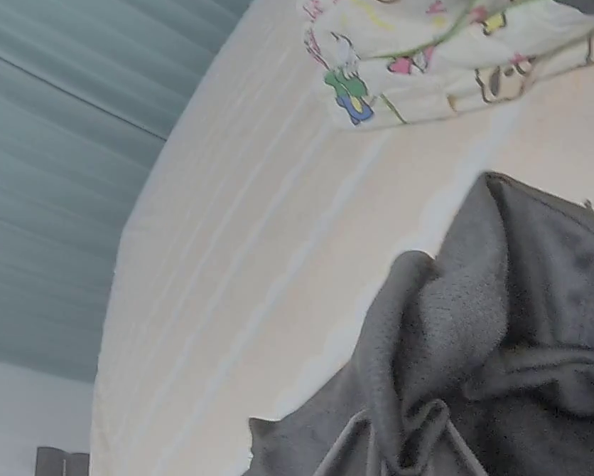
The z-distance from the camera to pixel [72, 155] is 5 ft.
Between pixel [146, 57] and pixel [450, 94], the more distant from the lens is pixel [146, 57].
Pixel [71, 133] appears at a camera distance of 5 ft.
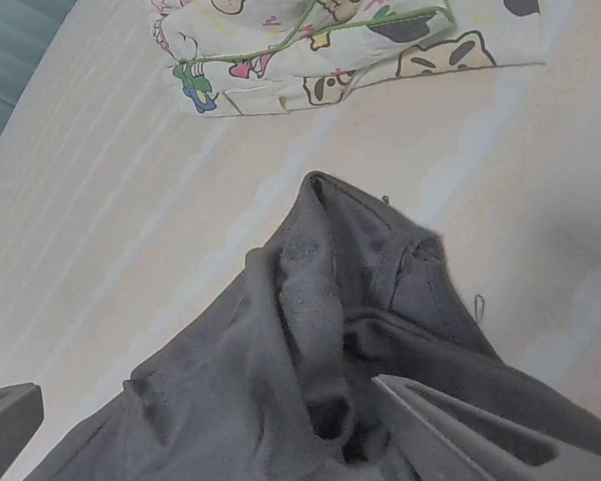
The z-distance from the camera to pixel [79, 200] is 1 ft.
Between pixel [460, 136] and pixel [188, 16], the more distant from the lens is pixel [188, 16].
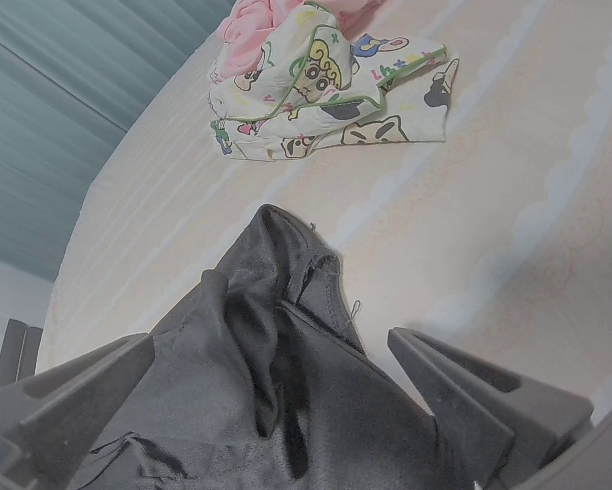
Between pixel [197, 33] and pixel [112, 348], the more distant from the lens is pixel [197, 33].
